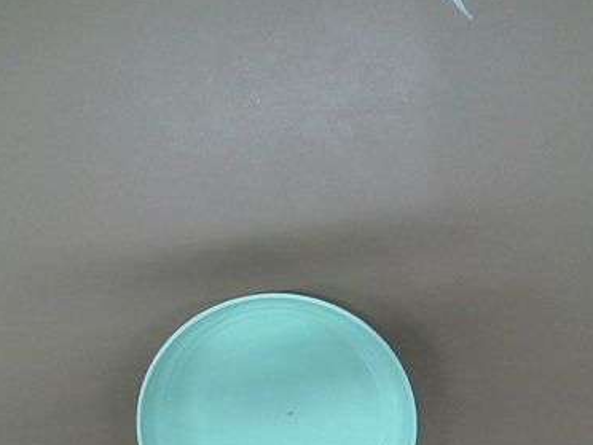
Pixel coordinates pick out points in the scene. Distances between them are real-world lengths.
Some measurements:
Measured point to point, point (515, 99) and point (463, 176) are 6 centimeters apart.
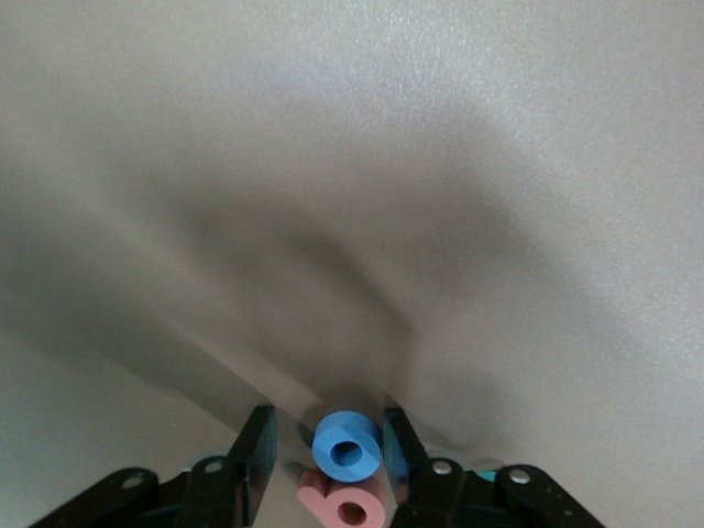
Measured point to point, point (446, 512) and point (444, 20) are 12 centimeters apart.
